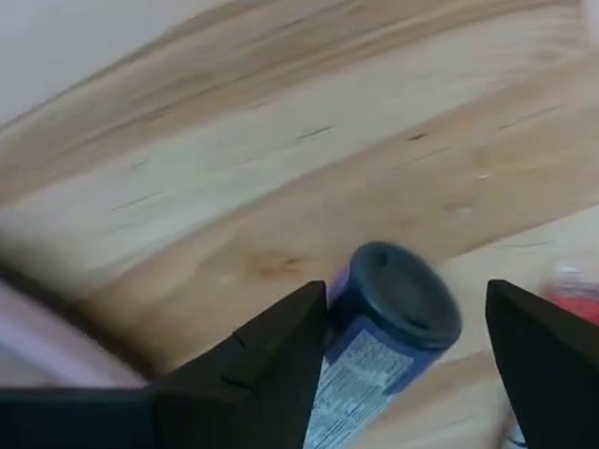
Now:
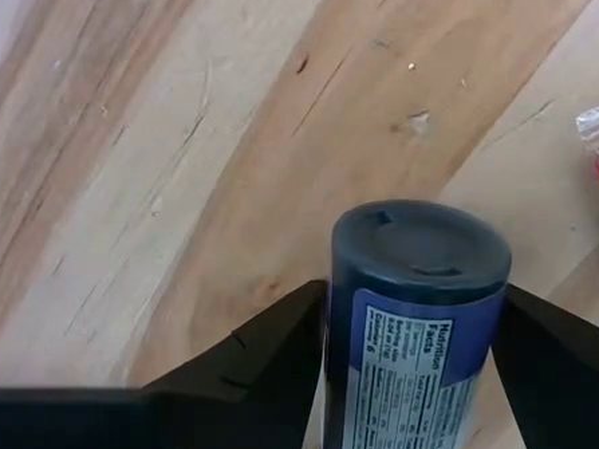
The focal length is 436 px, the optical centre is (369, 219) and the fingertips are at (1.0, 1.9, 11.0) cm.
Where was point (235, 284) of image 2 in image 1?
[264, 246]
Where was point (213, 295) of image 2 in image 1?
[243, 245]
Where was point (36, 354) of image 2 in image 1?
[63, 217]
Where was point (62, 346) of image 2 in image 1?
[88, 223]
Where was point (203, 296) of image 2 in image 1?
[233, 241]
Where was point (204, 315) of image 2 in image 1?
[225, 254]
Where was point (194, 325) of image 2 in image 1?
[212, 257]
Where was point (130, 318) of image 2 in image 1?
[166, 228]
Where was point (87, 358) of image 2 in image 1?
[104, 241]
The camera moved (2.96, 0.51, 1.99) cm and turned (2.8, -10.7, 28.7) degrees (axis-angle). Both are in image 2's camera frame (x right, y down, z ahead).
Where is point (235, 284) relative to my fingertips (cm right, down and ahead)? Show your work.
Match in image 1: (264, 246)
Lens distortion: small
Corrected for the turn = (264, 246) rotated by (-2.8, 10.7, -28.7) degrees = (374, 292)
Shift in x = 374 - 235 = 139 px
Pixels from centre = 374 - 369 = 5 px
Depth = (focal length * move right - pixels from centre * move ahead) / shift = (436 * 2.96 - 5 * 1.99) / 139 = (1290.56 - 9.95) / 139 = 1280.61 / 139 = 9.2 cm
Right of the camera = (x - centre x) * depth / focal length = (235 - 369) * 9.2 / 436 = -2.8 cm
Down from the camera = (y - centre y) * depth / focal length = (284 - 219) * 9.2 / 436 = 1.4 cm
From the fingertips = (right, down, depth) - fingertips = (-2.8, 1.4, 9.2) - (1.0, 1.9, 11.0) = (-3.8, -0.5, -1.8) cm
Between the fingers? maybe
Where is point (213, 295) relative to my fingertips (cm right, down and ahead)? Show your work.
Match in image 1: (243, 245)
Lens distortion: small
Corrected for the turn = (243, 245) rotated by (-2.8, 10.7, -28.7) degrees = (356, 301)
Shift in x = 356 - 213 = 143 px
Pixels from centre = 356 - 369 = -13 px
Depth = (focal length * move right - pixels from centre * move ahead) / shift = (436 * 2.96 - (-13) * 1.99) / 143 = (1290.56 - (-25.87)) / 143 = 1316.43 / 143 = 9.2 cm
Right of the camera = (x - centre x) * depth / focal length = (213 - 369) * 9.2 / 436 = -3.3 cm
Down from the camera = (y - centre y) * depth / focal length = (295 - 219) * 9.2 / 436 = 1.6 cm
From the fingertips = (right, down, depth) - fingertips = (-3.3, 1.6, 9.2) - (1.0, 1.9, 11.0) = (-4.3, -0.3, -1.8) cm
Between the fingers? maybe
